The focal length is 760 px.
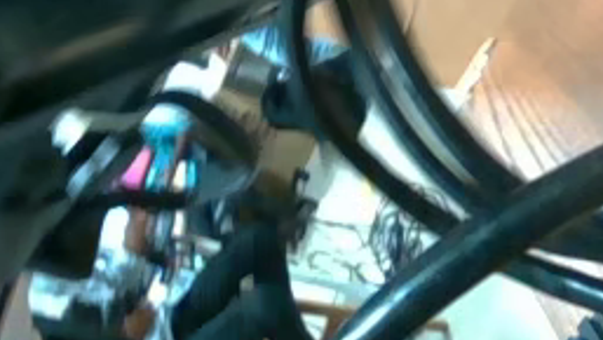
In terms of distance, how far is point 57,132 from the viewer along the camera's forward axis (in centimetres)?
14.5

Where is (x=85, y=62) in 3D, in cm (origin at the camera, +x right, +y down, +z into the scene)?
(-3.0, -1.5, 10.3)

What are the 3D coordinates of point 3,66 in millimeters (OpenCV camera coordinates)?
(-37, -13, 94)

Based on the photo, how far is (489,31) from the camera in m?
0.90

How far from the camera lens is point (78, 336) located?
442 millimetres

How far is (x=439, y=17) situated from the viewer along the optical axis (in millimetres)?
892

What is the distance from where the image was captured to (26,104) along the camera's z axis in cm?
9.9

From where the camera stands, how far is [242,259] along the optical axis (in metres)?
2.06

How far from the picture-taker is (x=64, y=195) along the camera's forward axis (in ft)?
0.55

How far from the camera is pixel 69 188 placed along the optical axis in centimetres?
16.6

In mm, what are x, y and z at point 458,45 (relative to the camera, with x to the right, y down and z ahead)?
(185, -147, 909)

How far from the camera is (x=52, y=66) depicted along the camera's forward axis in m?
0.10
